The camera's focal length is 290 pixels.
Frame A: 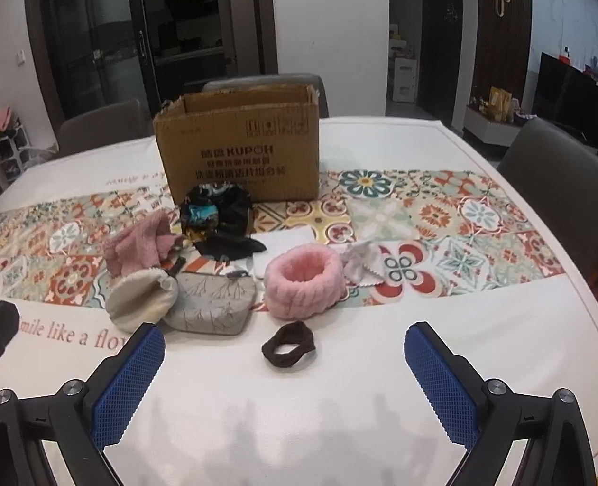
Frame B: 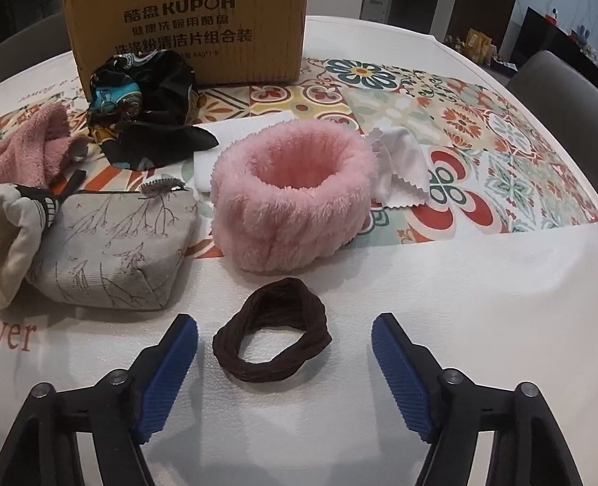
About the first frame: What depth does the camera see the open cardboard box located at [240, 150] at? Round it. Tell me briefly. 38cm, roughly.
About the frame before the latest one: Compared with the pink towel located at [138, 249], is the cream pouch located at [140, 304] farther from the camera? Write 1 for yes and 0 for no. 0
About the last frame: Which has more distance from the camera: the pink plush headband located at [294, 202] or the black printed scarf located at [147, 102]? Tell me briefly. My answer is the black printed scarf.
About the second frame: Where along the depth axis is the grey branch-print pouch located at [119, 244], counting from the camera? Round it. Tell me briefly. Estimated at 12cm.
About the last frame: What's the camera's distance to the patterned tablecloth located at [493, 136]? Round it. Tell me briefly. It's about 27cm away.
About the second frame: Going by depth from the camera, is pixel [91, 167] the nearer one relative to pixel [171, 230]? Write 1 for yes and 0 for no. 0
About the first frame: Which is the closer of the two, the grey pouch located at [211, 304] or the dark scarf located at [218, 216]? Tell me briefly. The grey pouch, it seems.
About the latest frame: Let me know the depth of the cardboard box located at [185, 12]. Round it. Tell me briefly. About 18cm.
